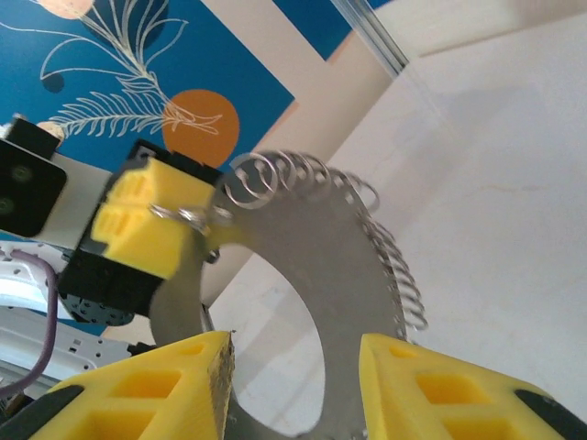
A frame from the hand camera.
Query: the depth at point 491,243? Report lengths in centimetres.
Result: 36.3
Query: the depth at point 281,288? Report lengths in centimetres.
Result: 60.2
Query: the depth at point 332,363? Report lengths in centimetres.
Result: 17.1
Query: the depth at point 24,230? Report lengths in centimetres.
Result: 18.0
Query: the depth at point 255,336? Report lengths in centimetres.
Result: 57.0
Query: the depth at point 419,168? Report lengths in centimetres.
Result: 52.9
